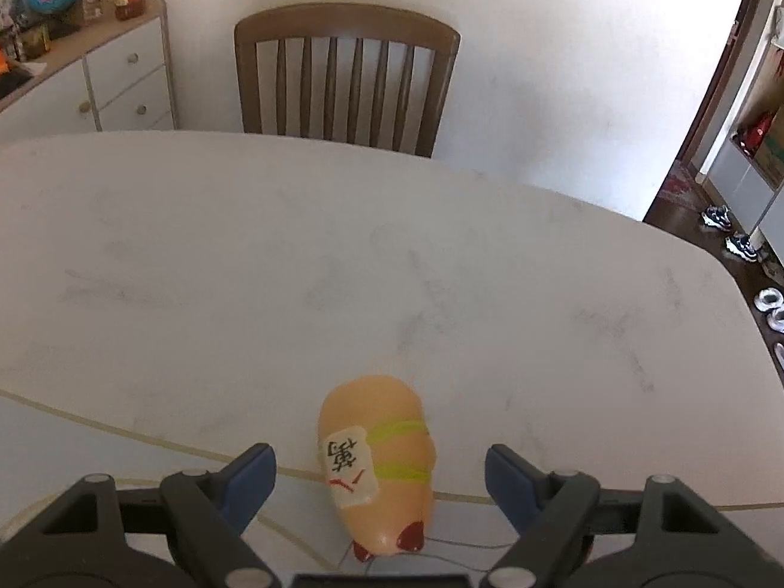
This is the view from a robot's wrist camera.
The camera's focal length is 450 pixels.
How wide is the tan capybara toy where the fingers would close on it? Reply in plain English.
4.5 centimeters, roughly.
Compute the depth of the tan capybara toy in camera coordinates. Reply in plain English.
16.7 centimeters or so.
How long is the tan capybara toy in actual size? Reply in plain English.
I'd put the tan capybara toy at 7.4 centimeters.
